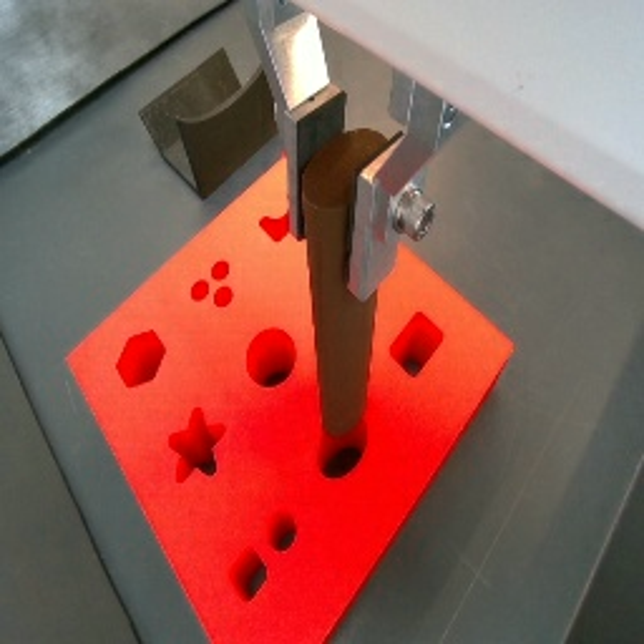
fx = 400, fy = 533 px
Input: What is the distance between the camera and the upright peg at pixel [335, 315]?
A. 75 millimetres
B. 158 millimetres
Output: B
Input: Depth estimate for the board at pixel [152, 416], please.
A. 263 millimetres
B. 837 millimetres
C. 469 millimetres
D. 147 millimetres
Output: A
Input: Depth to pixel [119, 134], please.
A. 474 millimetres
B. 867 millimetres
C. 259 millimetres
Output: A
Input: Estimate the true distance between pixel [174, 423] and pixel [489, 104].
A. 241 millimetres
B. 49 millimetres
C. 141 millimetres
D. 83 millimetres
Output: A
